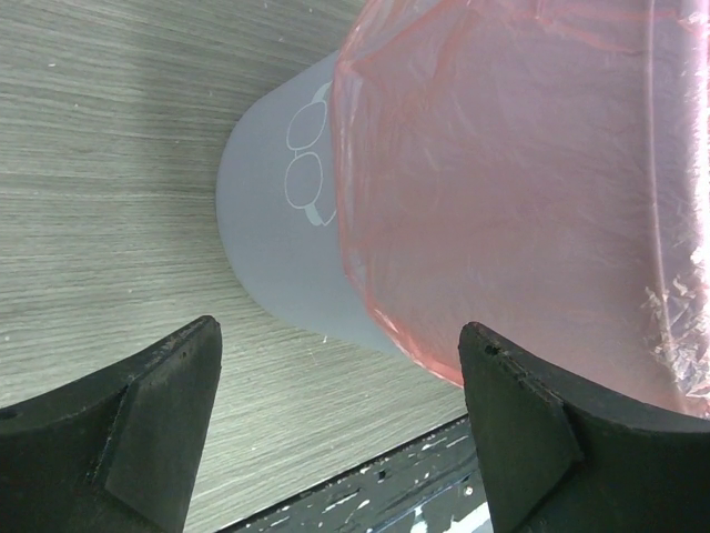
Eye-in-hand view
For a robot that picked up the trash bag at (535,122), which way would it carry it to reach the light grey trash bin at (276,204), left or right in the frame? left
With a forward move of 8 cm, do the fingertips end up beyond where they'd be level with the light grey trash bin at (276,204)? no
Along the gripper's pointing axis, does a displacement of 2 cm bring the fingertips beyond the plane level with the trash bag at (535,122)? no
